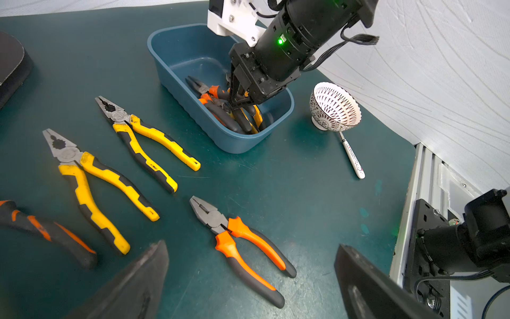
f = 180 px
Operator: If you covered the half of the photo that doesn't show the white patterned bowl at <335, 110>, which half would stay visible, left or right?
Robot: right
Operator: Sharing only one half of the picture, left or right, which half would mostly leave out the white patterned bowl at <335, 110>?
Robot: left
